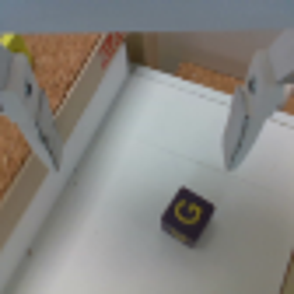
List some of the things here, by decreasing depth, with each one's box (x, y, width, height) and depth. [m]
1. dark purple letter cube: [161, 189, 53, 56]; 0.305 m
2. yellow object: [0, 35, 32, 28]; 0.257 m

